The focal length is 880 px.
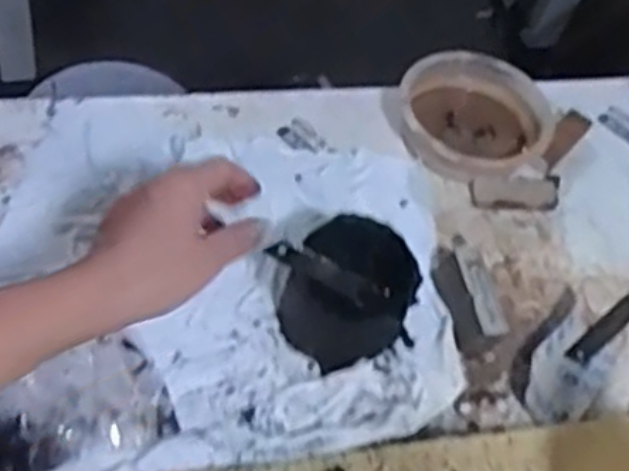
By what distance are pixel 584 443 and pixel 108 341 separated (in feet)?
1.089

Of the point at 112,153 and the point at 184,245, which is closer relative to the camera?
the point at 184,245

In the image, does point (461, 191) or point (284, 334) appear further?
point (461, 191)

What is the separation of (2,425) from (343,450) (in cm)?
22.6

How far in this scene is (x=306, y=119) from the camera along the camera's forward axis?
2.570ft

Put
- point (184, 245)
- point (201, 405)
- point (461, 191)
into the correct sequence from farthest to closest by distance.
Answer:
point (461, 191) → point (201, 405) → point (184, 245)

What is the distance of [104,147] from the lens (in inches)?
28.68

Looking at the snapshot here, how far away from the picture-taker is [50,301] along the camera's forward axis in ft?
1.461

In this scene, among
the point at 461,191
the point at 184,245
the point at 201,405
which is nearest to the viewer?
the point at 184,245

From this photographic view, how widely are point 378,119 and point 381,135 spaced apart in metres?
0.014

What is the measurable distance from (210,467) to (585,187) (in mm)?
416

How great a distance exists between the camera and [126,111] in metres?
0.752

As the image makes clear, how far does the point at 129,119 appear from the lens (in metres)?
0.745

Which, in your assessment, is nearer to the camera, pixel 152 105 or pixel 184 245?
pixel 184 245

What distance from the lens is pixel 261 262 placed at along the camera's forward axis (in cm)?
66.9

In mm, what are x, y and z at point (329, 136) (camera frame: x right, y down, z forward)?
(11, -87, 787)

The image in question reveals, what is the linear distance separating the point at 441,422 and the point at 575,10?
1.512 m

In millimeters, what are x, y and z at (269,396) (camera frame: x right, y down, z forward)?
(-32, 113, 618)

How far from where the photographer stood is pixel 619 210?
2.586 feet

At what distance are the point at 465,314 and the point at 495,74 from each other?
0.834 ft

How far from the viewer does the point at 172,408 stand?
0.588m

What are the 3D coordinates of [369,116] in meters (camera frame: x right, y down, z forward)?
(0.046, -0.105, 0.799)

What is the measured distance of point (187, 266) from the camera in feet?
1.556
